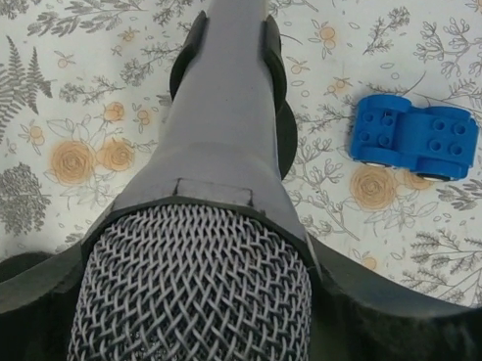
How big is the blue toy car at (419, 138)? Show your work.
Real size ≈ 9.2 cm
Edges: (353, 125), (474, 150)
Size in the image = √((474 − 353)² + (150 − 125)²) = 124 px
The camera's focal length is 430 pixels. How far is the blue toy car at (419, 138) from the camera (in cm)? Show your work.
Depth = focal length × real size / size in the image = 430 × 9.2 / 124 = 31.9 cm
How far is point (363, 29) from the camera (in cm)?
37.0
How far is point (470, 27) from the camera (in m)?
0.365
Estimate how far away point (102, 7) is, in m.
0.382
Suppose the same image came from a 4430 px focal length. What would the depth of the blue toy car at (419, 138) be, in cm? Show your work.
Depth = focal length × real size / size in the image = 4430 × 9.2 / 124 = 328.7 cm
